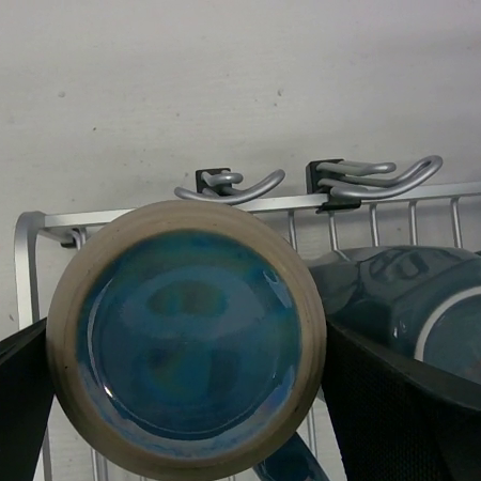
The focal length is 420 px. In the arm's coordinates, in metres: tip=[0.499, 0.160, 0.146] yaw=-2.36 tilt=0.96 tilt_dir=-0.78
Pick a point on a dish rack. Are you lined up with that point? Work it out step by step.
Dish rack: at (291, 205)
Going straight down, the gripper lands at: (185, 313)
Offset right in the image ≈ 0.053 m
Offset up in the image ≈ 0.052 m
Image right, in the arm's axes = (cos(yaw), sin(yaw)) = (cos(-2.36), sin(-2.36)) = (-0.710, -0.704)
Image up, in the arm's axes = (-sin(yaw), cos(yaw)) = (0.704, -0.710)
Move = offset right × image right + offset up × image up = 0.053 × (-0.710, -0.704) + 0.052 × (0.704, -0.710) = (-0.001, -0.074) m
Target = tip + move = (0.499, 0.160) + (-0.001, -0.074) = (0.498, 0.086) m
Length of the move = √((-0.001)² + (-0.074)²) = 0.074 m
Lined up (within 0.02 m)? 0.074 ≥ 0.02, so no
